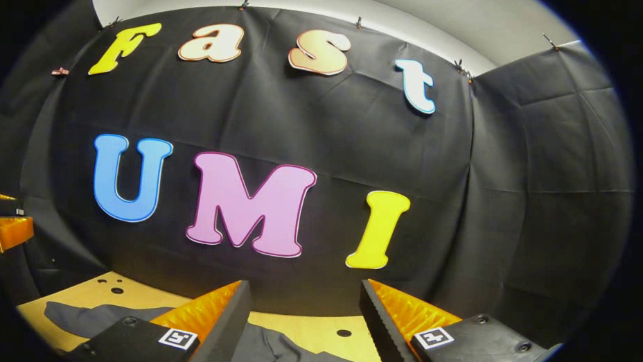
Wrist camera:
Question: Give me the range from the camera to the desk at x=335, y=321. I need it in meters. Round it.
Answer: The depth is 0.71 m.

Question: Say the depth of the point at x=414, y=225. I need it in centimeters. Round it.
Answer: 77 cm, roughly.

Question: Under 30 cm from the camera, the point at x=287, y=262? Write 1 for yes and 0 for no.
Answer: 0

